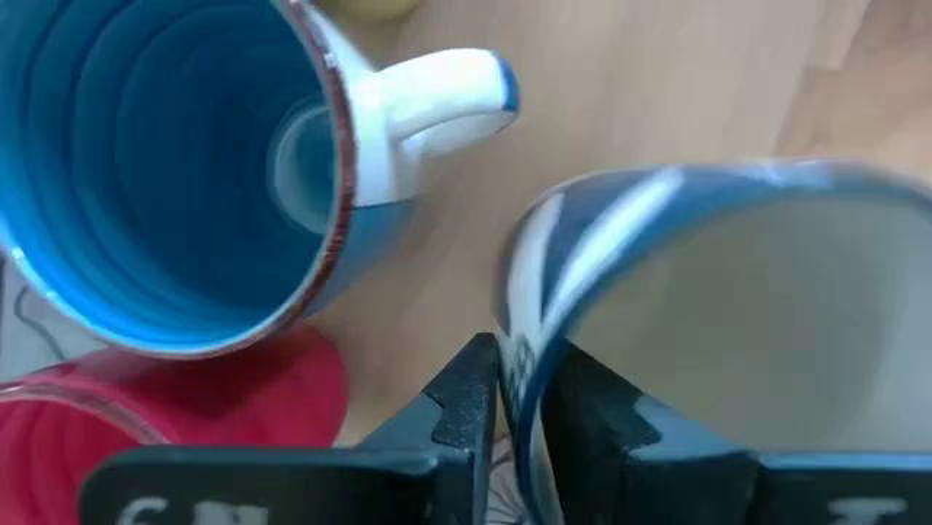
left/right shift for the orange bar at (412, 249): orange bar not visible
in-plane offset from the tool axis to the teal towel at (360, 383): teal towel not found
